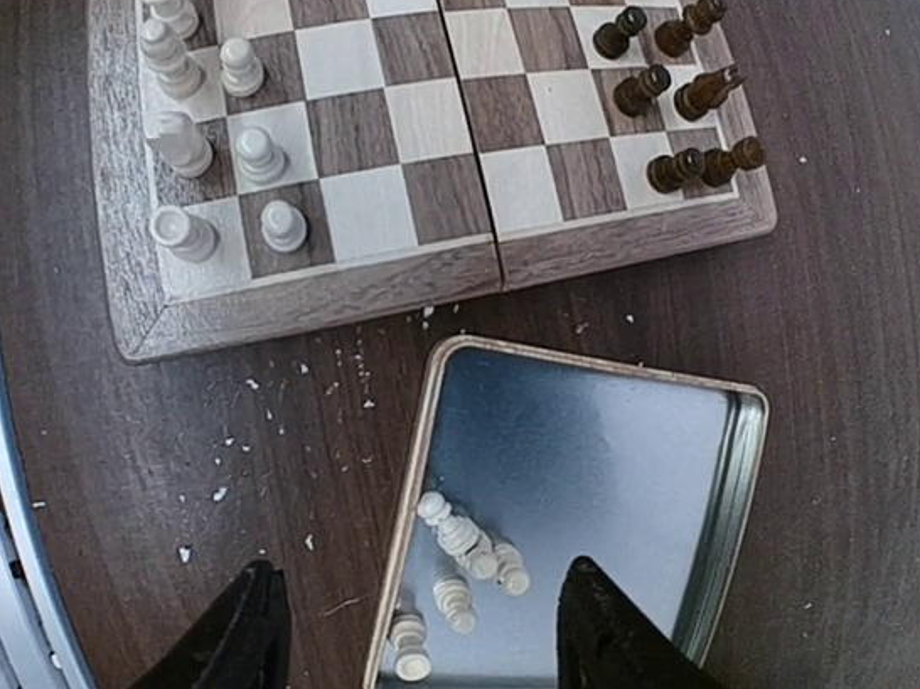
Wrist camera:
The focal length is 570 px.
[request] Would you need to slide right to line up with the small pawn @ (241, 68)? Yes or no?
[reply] No
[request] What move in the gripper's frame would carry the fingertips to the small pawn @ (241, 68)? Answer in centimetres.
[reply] The fingertips will meet the small pawn @ (241, 68) after a gripper-frame move of 5.9cm to the left, 8.2cm up and 12.8cm forward.
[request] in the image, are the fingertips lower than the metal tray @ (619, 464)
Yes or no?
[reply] Yes.
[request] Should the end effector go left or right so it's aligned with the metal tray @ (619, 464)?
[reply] Going by the photo, right.
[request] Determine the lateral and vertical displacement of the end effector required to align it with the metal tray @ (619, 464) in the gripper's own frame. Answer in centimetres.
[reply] Move the gripper 9.0cm to the right and 8.1cm down.
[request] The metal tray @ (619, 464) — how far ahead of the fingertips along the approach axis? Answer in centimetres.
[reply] Estimated 12.1cm.
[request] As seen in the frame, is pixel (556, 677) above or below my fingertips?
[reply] Pixel (556, 677) appears below the fingertips in the frame.
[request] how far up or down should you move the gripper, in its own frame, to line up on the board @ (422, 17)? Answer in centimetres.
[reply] The gripper's vertical error to the board @ (422, 17), expressed in its own frame, is 9.9cm up.
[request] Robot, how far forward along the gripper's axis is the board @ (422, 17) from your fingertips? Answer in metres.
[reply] Looks like 0.171m.
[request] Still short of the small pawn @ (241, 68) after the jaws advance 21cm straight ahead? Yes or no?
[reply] No
